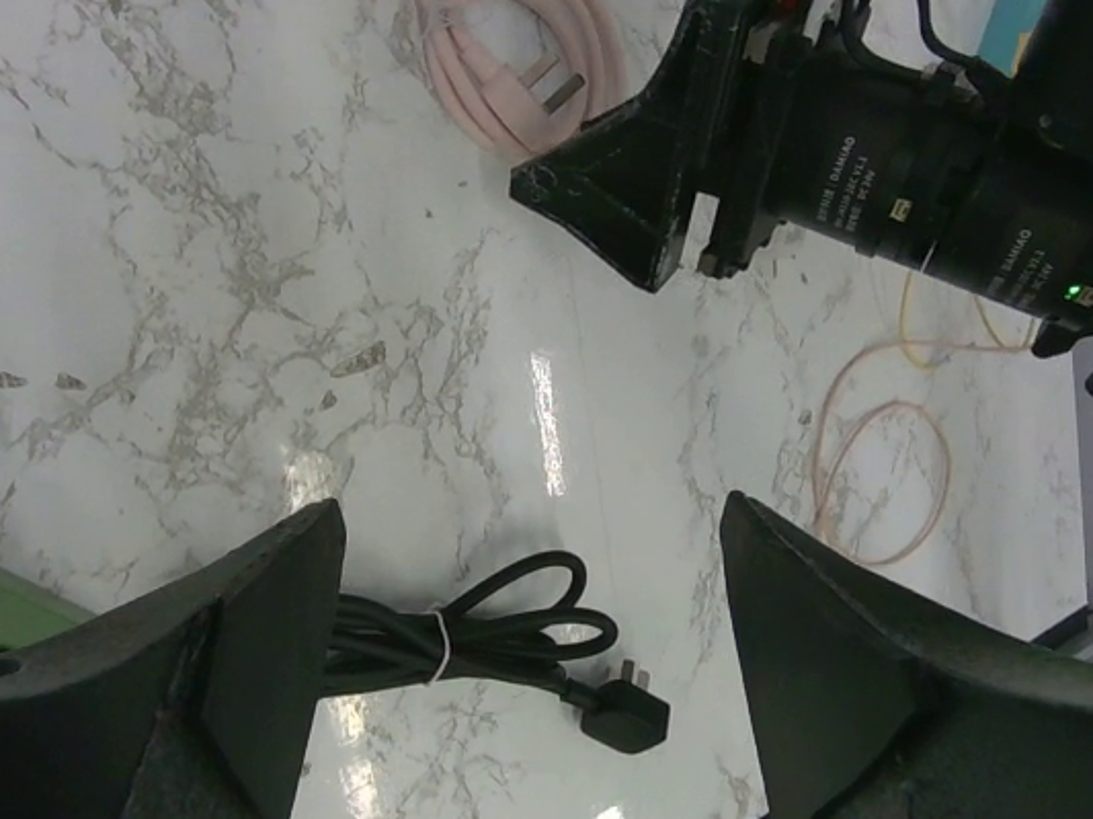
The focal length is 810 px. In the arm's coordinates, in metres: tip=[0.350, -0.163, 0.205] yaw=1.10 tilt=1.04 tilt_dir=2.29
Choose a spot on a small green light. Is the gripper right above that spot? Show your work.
Small green light: pixel (1071, 294)
Spot straight below the gripper: (268, 488)
Offset right in the picture ~ 0.180 m
Offset up in the picture ~ 0.059 m
Picture right, in the arm's axes = (cos(yaw), sin(yaw)) = (cos(1.10), sin(1.10)) = (0.454, 0.891)
Picture up, in the arm's axes = (-sin(yaw), cos(yaw)) = (-0.891, 0.454)
Move = offset right * picture right + offset up * picture up = 0.180 * (0.454, 0.891) + 0.059 * (-0.891, 0.454) = (0.029, 0.187) m
Goal = tip + move = (0.350, -0.163) + (0.029, 0.187) = (0.379, 0.024) m
Length of the move = sqrt(0.029**2 + 0.187**2) = 0.189 m
Lined up (within 0.02 m)? 0.189 >= 0.02, so no
